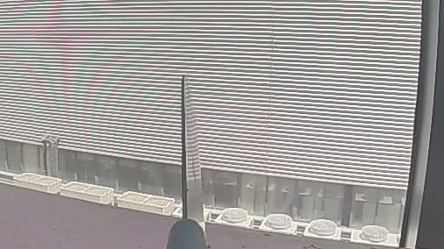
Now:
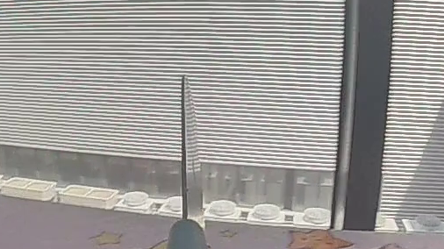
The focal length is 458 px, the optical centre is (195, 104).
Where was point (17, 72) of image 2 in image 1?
[84, 80]
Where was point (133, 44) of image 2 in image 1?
[202, 55]
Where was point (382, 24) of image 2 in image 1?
out of view
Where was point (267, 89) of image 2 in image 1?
[335, 103]
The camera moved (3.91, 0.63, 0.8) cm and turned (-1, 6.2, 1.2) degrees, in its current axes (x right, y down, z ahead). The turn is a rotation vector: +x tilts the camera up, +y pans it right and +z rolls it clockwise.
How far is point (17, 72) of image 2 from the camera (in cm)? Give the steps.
In image 1: (84, 80)
Lens distortion: too large to triangulate
Depth ~ 108.9 cm
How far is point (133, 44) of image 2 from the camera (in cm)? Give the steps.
In image 1: (202, 55)
Lens distortion: small
With the camera's turn undone = (202, 55) rotated by (1, -6.2, -1.2) degrees = (151, 47)
Shift in x = 151 - 133 = 18 px
Pixels from centre = 151 - 195 = -44 px
Depth = (focal length * move right - pixels from centre * move ahead) / shift = (458 * 3.91 - (-44) * 0.8) / 18 = (1790.78 - (-35.2)) / 18 = 1825.98 / 18 = 101.4 cm
